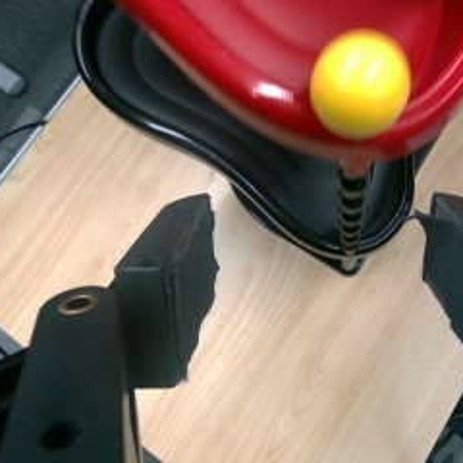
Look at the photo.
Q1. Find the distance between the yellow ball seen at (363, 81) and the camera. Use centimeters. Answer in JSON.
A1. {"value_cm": 12.2}

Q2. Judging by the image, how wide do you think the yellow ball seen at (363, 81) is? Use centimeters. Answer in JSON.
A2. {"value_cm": 3.0}

